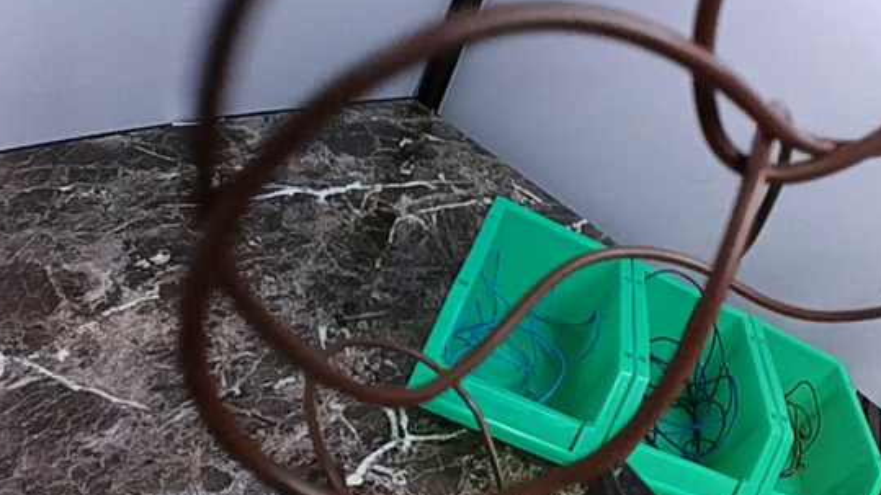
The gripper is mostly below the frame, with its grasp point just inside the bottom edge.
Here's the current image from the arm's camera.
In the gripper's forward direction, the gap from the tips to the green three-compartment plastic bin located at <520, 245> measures 32 cm.
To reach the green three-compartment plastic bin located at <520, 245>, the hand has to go right.
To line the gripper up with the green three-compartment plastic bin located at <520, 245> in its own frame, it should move 5 cm right and 13 cm down.
